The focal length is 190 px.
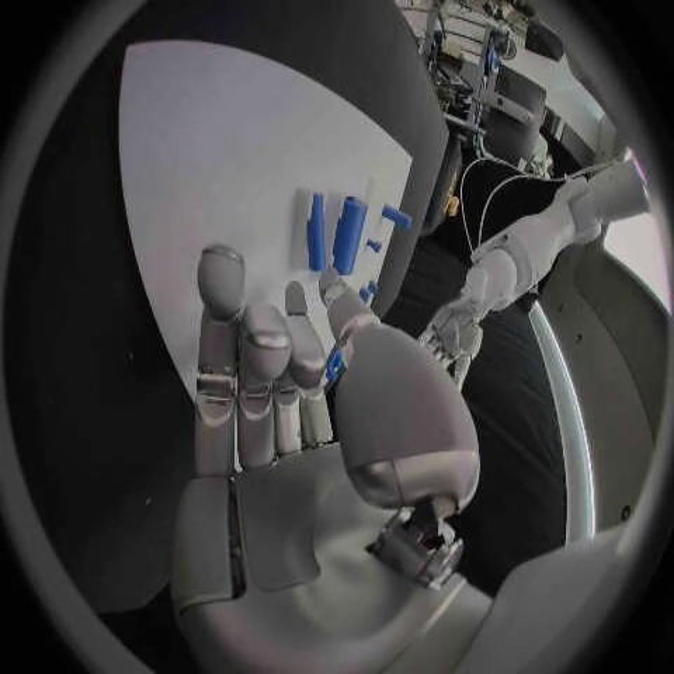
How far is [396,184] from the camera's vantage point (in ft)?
0.868

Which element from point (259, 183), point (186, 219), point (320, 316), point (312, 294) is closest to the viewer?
point (186, 219)

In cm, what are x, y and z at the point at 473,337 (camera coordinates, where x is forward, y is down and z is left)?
(29.7, 0.3, -26.9)

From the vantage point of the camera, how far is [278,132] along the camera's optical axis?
9.1 cm

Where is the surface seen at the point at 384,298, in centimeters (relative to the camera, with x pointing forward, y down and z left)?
(58.8, -9.6, -16.9)

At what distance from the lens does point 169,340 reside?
0.093 m

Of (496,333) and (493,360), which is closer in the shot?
(493,360)

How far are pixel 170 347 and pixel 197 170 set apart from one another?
86mm

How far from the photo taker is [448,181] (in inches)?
41.60

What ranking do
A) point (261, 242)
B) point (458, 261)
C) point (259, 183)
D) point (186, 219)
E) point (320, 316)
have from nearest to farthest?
point (186, 219) < point (259, 183) < point (261, 242) < point (320, 316) < point (458, 261)

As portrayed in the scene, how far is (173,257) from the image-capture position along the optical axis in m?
0.077

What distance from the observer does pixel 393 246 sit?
42.0 cm

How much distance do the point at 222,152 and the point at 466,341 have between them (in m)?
0.400

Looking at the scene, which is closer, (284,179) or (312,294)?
(284,179)

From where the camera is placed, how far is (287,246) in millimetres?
149

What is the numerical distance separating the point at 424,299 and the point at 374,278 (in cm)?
146.9

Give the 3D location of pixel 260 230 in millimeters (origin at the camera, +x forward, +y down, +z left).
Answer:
(120, -59, 50)

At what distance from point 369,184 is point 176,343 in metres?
0.237

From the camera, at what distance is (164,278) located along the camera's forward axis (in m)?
0.078

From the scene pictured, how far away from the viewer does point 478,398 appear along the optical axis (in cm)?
103.0

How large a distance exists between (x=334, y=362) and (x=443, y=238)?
10.238ft

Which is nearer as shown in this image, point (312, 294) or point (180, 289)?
point (180, 289)

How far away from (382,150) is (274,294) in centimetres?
19.5
